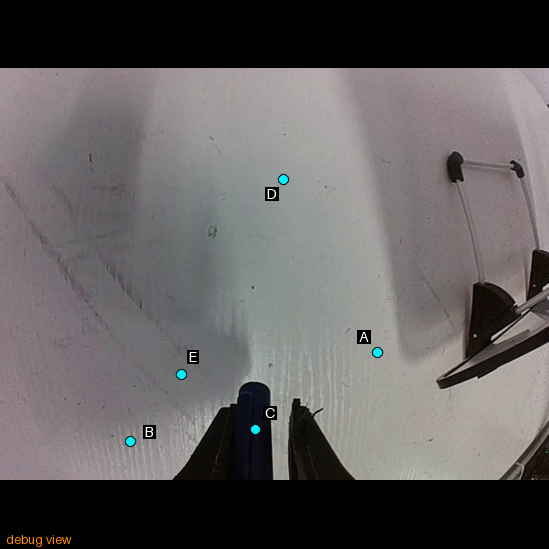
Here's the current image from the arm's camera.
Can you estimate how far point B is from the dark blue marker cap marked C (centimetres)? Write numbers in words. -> seven centimetres
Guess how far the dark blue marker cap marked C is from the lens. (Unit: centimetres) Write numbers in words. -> eight centimetres
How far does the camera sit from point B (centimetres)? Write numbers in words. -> eleven centimetres
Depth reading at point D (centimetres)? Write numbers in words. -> thirteen centimetres
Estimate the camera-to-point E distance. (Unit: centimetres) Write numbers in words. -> twelve centimetres
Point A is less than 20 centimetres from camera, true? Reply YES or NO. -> YES
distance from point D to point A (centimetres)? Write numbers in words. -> eleven centimetres
